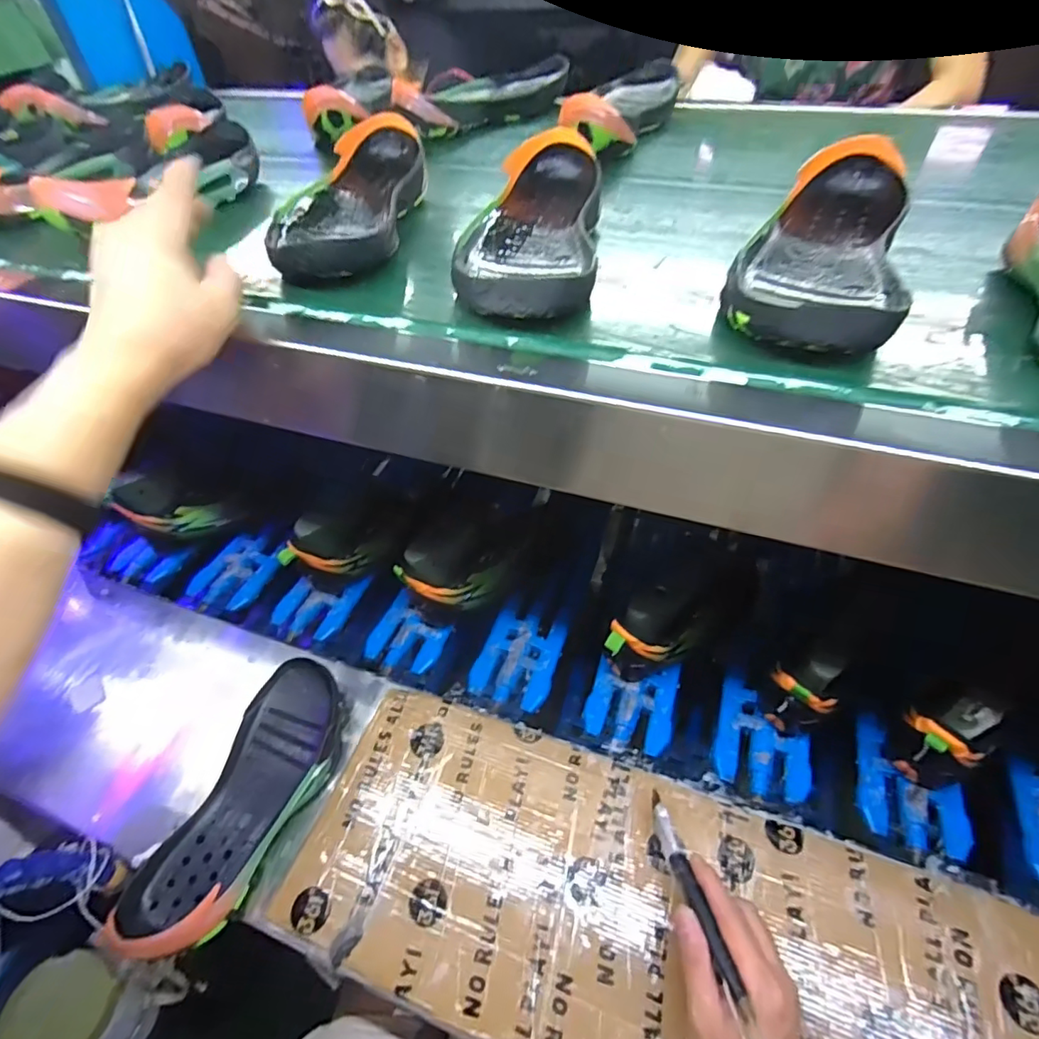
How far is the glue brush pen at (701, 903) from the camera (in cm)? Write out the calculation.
Opposite edges: (652, 801), (752, 1031)
True size across the view ≈ 19.6 cm
Size in pixels = sqrt((752 - 652)^2 + (1031 - 801)^2) = 251 px
Focal length ≈ 550 px
Distance from the camera = focal length * true size / size in pixels = 550 * 19.6 / 251 = 42.9 cm
